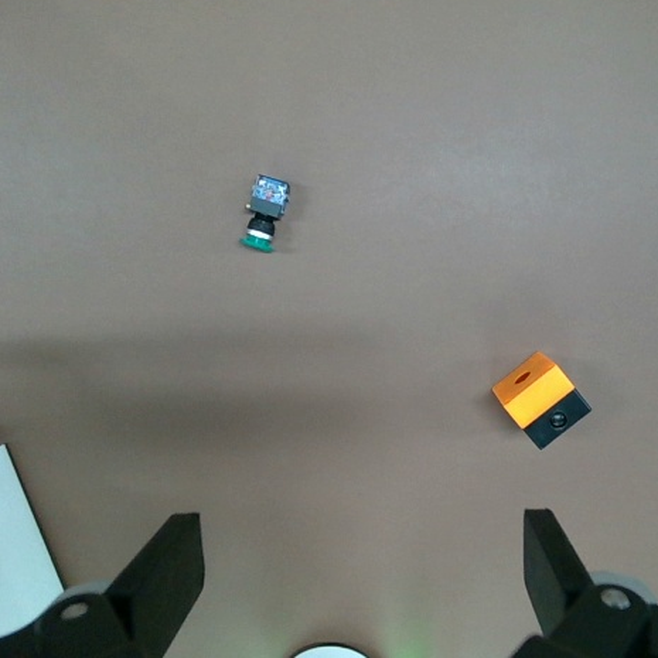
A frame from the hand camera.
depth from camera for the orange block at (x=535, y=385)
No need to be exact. 0.58 m
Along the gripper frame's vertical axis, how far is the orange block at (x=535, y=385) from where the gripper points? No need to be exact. down 0.06 m
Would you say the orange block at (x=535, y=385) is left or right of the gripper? right
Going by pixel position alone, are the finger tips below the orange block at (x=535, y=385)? yes
